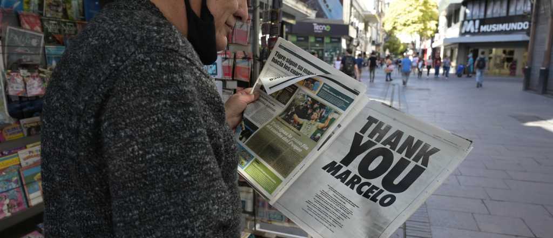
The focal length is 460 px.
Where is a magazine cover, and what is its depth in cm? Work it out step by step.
Pixel: (23, 46)
Opposite edges: (5, 44), (42, 49)
Size in pixels = √((42 − 5)² + (49 − 44)²) = 37 px
Actual size ≈ 20.0 cm
Depth = focal length × actual size ÷ size in pixels = 460 × 20.0 ÷ 37 = 248.6 cm
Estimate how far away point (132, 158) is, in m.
1.879
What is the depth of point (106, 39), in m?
1.902
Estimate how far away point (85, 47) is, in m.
1.909
